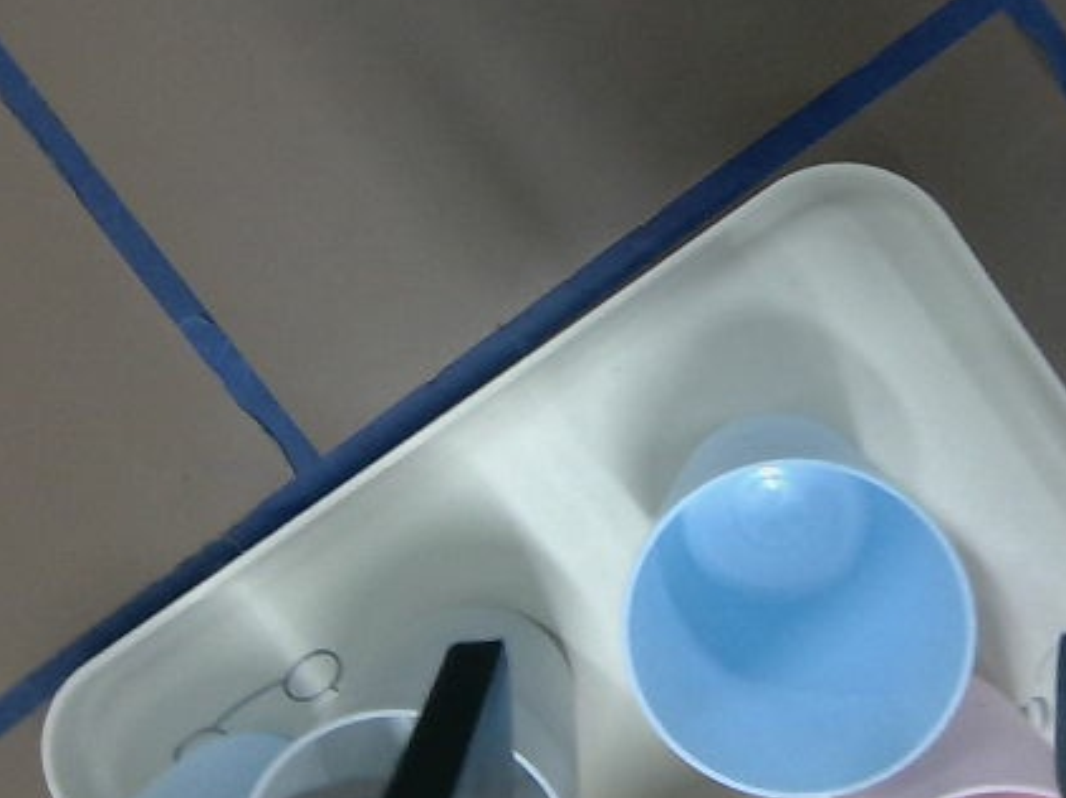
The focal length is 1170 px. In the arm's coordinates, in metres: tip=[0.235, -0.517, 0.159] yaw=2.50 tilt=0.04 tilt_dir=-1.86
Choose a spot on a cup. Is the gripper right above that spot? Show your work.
Cup: pixel (796, 602)
Spot straight below the gripper: (749, 453)
Gap right in the picture ≈ 0.013 m
Gap up in the picture ≈ -0.053 m
Picture right, in the arm's axes = (cos(yaw), sin(yaw)) = (cos(2.50), sin(2.50)) = (-0.801, 0.598)
Picture up, in the arm's axes = (-sin(yaw), cos(yaw)) = (-0.598, -0.801)
Move = gap right × picture right + gap up × picture up = 0.013 × (-0.801, 0.598) + (-0.053) × (-0.598, -0.801) = (0.021, 0.050) m
Target = tip + move = (0.235, -0.517) + (0.021, 0.050) = (0.256, -0.467) m
Length of the move = √(0.021² + 0.050²) = 0.054 m
Lined up (within 0.02 m)? 0.054 ≥ 0.02, so no
